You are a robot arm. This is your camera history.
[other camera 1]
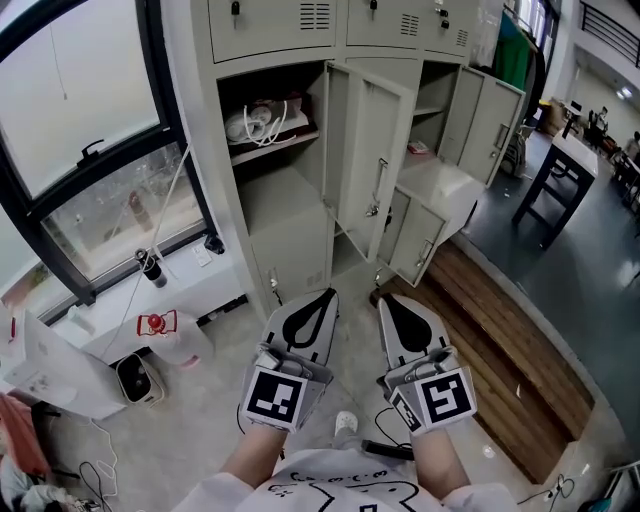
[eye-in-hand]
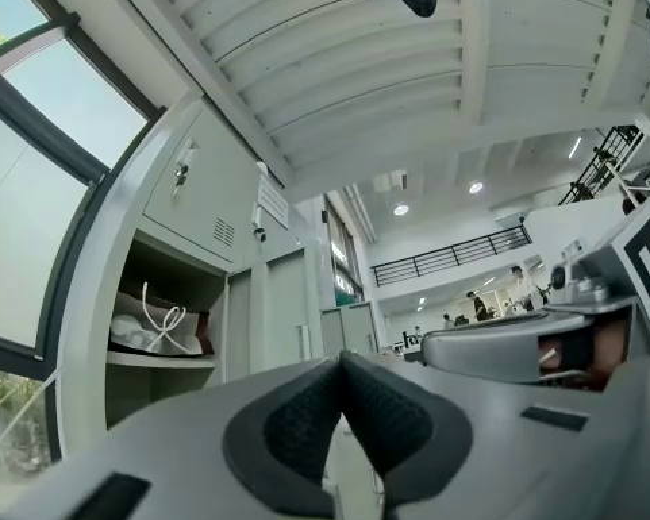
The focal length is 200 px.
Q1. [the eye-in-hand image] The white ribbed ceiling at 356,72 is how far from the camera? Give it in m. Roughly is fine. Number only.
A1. 1.2

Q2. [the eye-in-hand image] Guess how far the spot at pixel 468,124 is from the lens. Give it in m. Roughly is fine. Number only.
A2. 1.4

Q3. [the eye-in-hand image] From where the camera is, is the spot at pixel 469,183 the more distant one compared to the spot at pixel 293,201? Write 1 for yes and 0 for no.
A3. 1

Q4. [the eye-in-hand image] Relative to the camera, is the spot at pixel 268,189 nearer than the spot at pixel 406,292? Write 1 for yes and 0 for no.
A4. 1

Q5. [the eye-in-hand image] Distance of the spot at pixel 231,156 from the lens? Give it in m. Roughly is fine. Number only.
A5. 0.6

